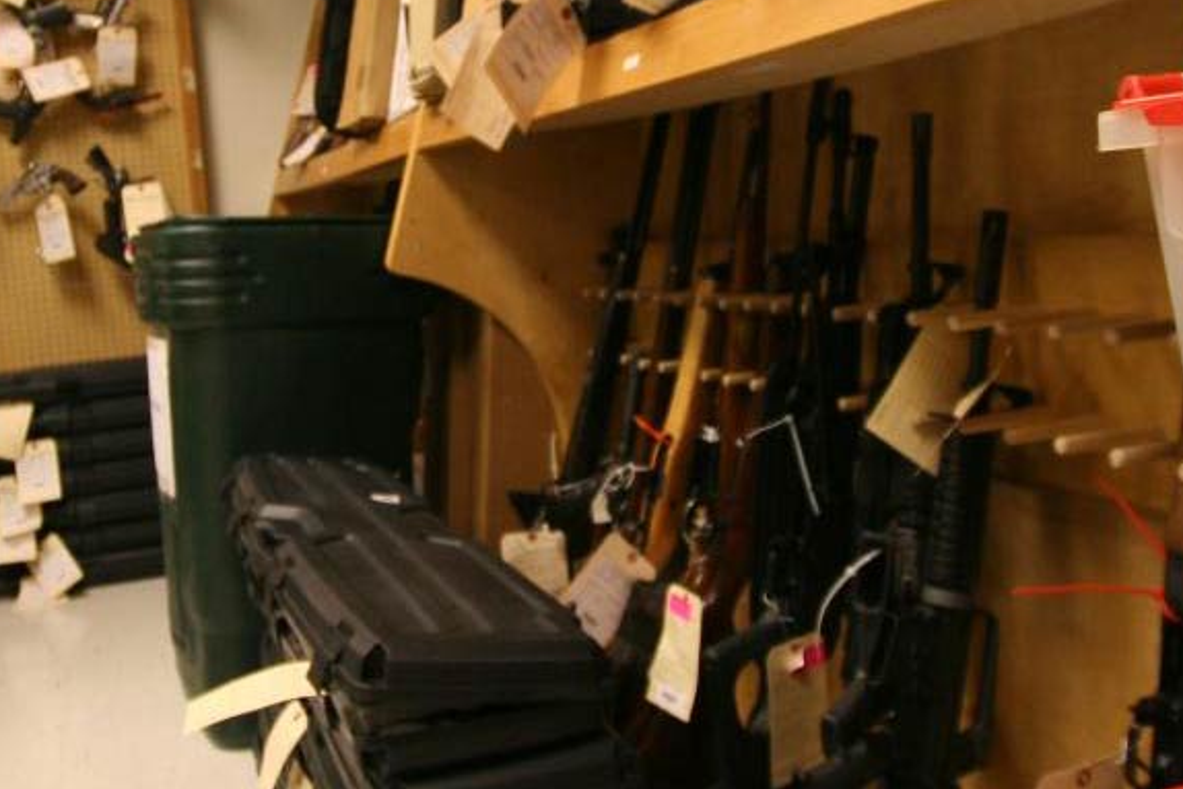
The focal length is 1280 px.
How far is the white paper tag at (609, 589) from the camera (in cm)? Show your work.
Opposite edges: (635, 546), (582, 630)
Physical size ≈ 11.3 cm
Size in the image = sqrt((635 - 582)^2 + (630 - 546)^2) = 99 px
Depth = focal length * physical size / size in the image = 1280 * 11.3 / 99 = 146.1 cm
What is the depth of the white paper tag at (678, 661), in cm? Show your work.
Opposite edges: (684, 586), (668, 716)
Physical size ≈ 13.1 cm
Size in the image = sqrt((684 - 668)^2 + (716 - 586)^2) = 131 px
Depth = focal length * physical size / size in the image = 1280 * 13.1 / 131 = 128.0 cm
